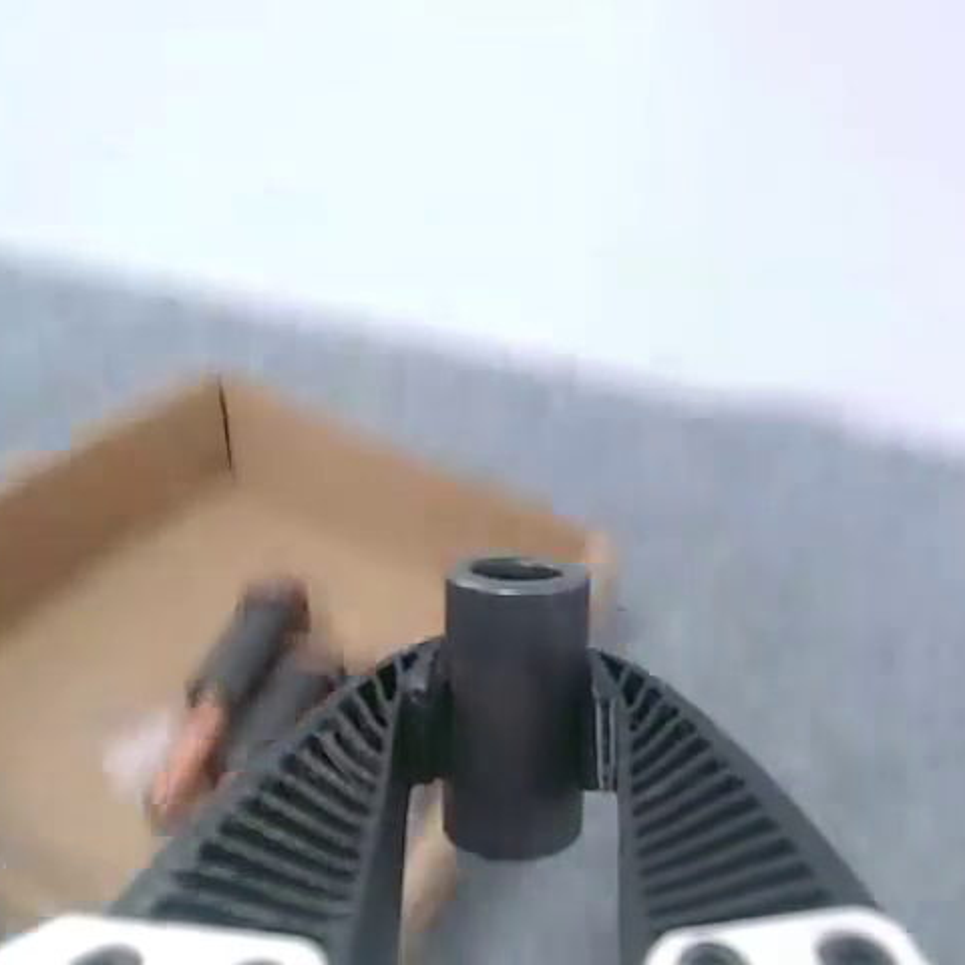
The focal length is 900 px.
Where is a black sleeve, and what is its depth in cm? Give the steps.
Location: (515, 704)
Edges: (451, 707), (592, 707)
Apparent size = 592 − 451 = 141 px
True size ≈ 1.9 cm
Distance from the camera = focal length × true size / apparent size = 900 × 1.9 / 141 = 12.1 cm
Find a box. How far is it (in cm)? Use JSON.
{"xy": [73, 523], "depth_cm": 28.0}
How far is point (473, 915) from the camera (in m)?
0.21
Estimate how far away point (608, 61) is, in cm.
39.0
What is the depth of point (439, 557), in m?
0.31
